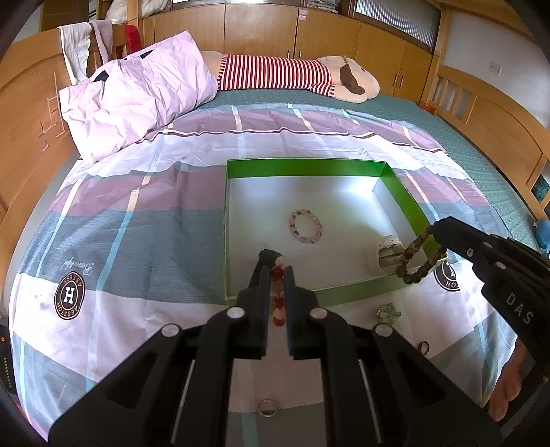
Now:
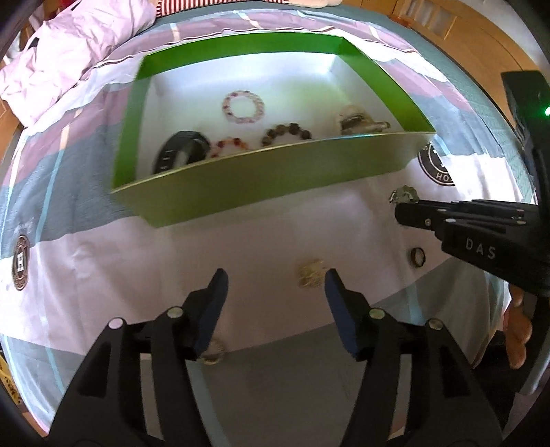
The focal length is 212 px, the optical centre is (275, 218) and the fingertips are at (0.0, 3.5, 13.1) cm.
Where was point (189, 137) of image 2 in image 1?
[273, 257]
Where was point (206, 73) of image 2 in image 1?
[274, 185]
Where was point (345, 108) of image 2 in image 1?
[383, 239]
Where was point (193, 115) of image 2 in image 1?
[265, 226]
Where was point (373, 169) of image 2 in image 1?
[398, 286]
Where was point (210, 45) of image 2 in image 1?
[281, 164]
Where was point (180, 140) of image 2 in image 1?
[268, 259]
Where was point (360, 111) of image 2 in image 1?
[394, 241]
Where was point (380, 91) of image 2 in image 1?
[410, 218]
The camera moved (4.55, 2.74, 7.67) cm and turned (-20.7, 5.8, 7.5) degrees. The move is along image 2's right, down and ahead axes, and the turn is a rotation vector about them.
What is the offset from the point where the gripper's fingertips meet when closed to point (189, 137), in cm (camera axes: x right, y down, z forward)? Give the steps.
In image 1: (273, 257)
Lens distortion: too large to triangulate
Estimated depth ≈ 14.9 cm
Right of the camera ≈ -6.7 cm
Down from the camera ≈ -6.4 cm
From the fingertips = (right, down, depth) - fingertips = (-6.7, -6.4, 14.9) - (0.0, 3.5, 13.1) = (-6.7, -9.9, 1.8) cm
Between the fingers? no
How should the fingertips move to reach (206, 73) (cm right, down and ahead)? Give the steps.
In image 1: (274, 185)
Lens distortion: too large to triangulate
Estimated depth ≈ 22.3 cm
Right of the camera ≈ -9.2 cm
Down from the camera ≈ -19.4 cm
From the fingertips = (right, down, depth) - fingertips = (-9.2, -19.4, 22.3) - (0.0, 3.5, 13.1) = (-9.2, -22.9, 9.2) cm
Between the fingers? no
